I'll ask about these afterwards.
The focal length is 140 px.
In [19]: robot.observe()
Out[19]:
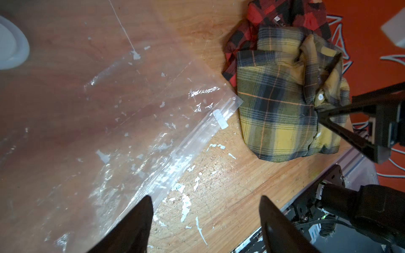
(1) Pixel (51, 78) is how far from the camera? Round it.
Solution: 17 cm
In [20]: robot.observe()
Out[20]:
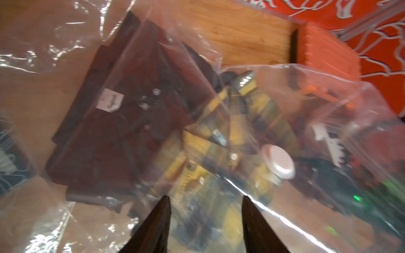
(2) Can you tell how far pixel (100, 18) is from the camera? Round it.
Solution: 26 cm
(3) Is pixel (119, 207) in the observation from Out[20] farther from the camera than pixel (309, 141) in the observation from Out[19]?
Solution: no
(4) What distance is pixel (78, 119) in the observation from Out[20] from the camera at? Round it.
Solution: 23 cm
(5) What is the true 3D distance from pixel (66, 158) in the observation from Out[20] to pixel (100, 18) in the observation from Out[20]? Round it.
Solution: 23 cm
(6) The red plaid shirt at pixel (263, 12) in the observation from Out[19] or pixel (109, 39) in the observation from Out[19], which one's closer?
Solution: pixel (109, 39) in the observation from Out[19]
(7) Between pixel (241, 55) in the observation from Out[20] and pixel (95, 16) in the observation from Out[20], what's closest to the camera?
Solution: pixel (95, 16) in the observation from Out[20]
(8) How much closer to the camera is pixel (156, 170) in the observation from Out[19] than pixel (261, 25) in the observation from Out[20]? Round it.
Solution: 21 cm
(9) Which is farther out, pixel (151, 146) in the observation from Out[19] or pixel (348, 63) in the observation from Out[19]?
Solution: pixel (348, 63) in the observation from Out[19]
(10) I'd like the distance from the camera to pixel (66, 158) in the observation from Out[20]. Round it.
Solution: 22 cm
